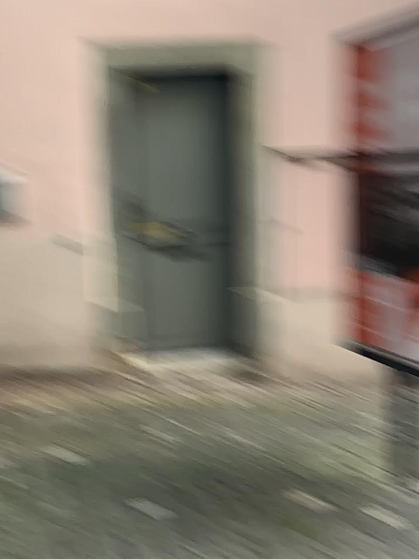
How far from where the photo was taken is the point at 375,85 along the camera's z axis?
3.75 m

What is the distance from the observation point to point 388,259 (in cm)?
376

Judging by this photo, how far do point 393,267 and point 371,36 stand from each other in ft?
3.02

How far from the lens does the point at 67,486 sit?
12.3 feet

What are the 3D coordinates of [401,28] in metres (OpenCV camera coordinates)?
(0.73, -0.95, 3.62)

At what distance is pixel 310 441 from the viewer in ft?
14.8

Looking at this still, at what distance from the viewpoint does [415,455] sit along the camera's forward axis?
436 cm

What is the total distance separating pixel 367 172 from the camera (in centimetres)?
380

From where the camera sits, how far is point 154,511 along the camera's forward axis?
3496mm

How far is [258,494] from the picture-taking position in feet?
12.3

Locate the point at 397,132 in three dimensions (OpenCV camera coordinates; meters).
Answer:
(0.72, -0.56, 3.64)

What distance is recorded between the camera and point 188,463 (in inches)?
162

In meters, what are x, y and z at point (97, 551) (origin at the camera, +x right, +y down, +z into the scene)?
(-0.38, 0.92, 3.09)
